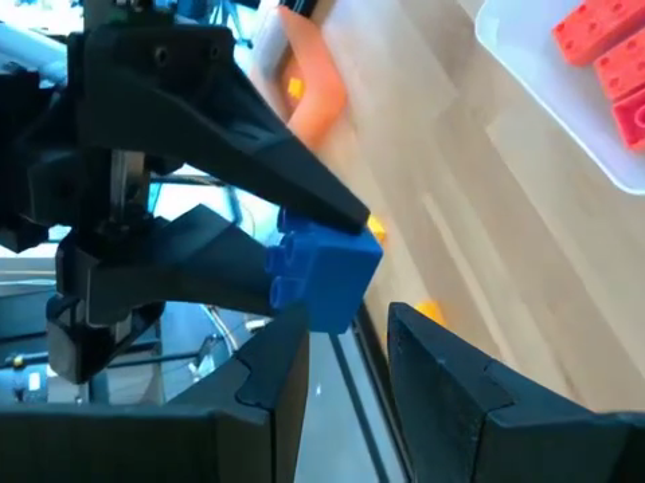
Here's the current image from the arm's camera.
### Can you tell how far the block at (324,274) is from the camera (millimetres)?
I'd estimate 125 mm.

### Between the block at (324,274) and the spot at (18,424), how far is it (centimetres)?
They're about 9.5 cm apart.

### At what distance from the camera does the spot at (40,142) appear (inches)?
It's roughly 5.1 in from the lens.

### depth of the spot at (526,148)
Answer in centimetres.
36.7 cm, roughly.

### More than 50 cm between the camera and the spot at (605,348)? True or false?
False.

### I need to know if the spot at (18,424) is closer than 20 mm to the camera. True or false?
False.

